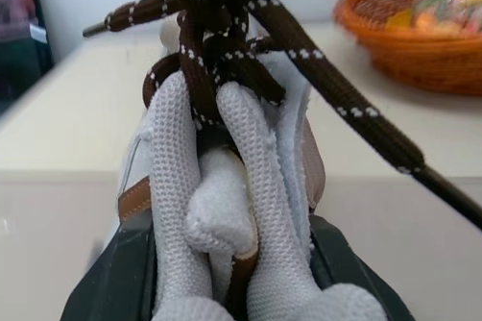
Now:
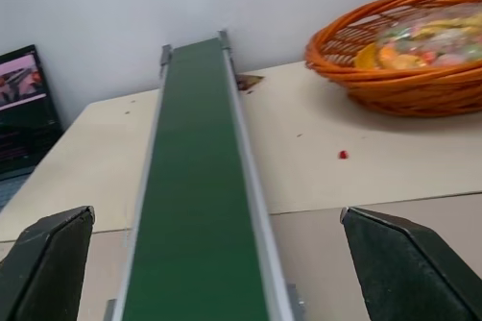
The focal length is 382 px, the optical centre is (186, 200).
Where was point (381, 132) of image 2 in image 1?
[407, 104]
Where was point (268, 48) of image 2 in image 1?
[289, 3]
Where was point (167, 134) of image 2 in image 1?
hidden
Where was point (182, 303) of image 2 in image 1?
hidden
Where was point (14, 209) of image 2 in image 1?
out of view
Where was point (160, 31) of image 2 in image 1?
out of view
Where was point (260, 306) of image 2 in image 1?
hidden
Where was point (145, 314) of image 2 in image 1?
hidden
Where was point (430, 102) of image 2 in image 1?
[468, 77]
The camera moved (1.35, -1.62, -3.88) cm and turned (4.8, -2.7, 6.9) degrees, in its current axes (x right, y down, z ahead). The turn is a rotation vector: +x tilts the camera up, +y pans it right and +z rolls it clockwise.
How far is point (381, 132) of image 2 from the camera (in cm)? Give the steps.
Match in image 1: (407, 104)
Lens distortion: small
Corrected for the turn = (407, 104) rotated by (-4.8, 2.7, -6.9) degrees = (415, 108)
Disparity in x = 415 - 381 = 34 px
Pixels from centre = 415 - 186 = 229 px
Depth = (focal length × move right - pixels from centre × move ahead) / disparity = (382 × 1.35 - 229 × (-3.88)) / 34 = (515.7 - (-888.52)) / 34 = 1404.22 / 34 = 41.3 cm
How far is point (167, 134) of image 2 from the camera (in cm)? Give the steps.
Match in image 1: hidden, so can't triangulate
Estimated depth ≈ 37.6 cm
